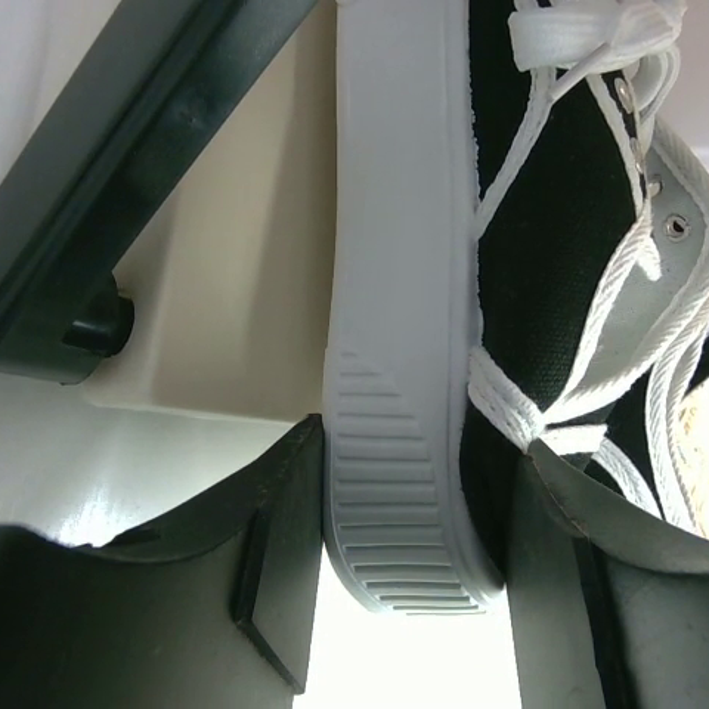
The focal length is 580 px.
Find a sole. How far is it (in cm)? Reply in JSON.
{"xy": [405, 550], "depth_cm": 11.9}
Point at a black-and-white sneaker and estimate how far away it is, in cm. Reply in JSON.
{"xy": [536, 237], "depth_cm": 11.9}
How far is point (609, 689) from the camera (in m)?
0.066
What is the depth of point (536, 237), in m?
0.119
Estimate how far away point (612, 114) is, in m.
0.121
